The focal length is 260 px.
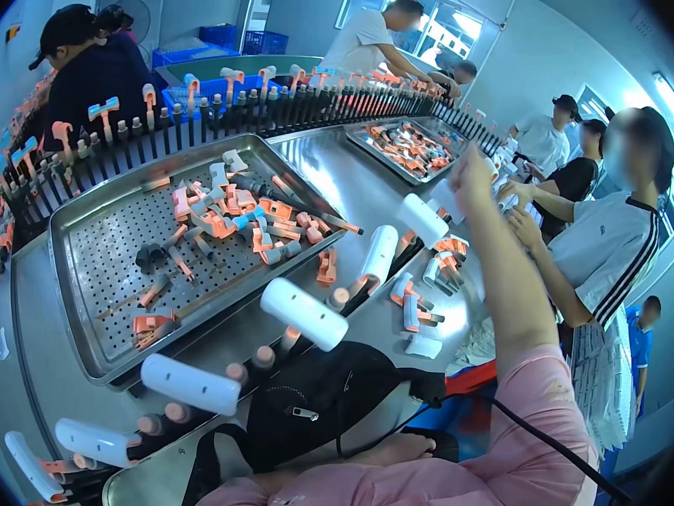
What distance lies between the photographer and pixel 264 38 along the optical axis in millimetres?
2887

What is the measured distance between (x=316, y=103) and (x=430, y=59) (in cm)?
406.1

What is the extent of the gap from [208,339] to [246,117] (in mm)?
664

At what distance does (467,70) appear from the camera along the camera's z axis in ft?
5.326

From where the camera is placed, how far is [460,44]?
9.031 feet

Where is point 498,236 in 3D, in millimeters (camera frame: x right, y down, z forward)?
(221, -22, 303)

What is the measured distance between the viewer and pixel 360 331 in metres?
0.524

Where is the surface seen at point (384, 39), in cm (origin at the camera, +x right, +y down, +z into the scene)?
(26.2, -110.3, 98.8)

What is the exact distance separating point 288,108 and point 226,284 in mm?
636

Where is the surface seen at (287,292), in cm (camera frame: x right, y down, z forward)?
(-4.1, 3.3, 21.2)

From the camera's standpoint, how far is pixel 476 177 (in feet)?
1.127

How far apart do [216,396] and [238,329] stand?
0.323 m

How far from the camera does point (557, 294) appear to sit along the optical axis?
51.1cm

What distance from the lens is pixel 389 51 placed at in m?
1.027

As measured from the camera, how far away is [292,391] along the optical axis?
1.116 ft

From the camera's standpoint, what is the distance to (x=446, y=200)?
1.402 feet
